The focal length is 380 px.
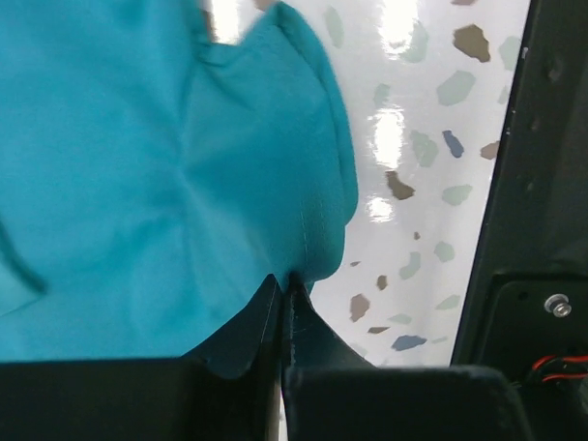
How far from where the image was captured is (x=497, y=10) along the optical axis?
16.0cm

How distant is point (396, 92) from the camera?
0.18 m

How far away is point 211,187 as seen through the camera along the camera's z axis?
194mm

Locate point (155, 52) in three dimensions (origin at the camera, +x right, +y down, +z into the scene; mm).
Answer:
(-62, -75, 170)

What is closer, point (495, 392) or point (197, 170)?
point (495, 392)

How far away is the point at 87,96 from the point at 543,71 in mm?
214

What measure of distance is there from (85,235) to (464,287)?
22.0 centimetres

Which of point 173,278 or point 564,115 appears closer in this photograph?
point 564,115

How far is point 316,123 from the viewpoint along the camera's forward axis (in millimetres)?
179

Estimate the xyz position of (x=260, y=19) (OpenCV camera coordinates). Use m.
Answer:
(-0.015, -0.088, 0.165)

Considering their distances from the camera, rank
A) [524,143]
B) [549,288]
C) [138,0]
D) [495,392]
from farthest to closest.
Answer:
[549,288] → [524,143] → [138,0] → [495,392]

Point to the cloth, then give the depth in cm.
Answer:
[185, 179], 19.4 cm

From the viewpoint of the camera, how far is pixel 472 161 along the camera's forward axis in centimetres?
18.9

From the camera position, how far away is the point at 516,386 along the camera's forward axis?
0.740 ft

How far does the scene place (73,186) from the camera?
20.0 cm

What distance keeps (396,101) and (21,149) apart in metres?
0.19

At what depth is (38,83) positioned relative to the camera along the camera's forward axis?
0.585 feet
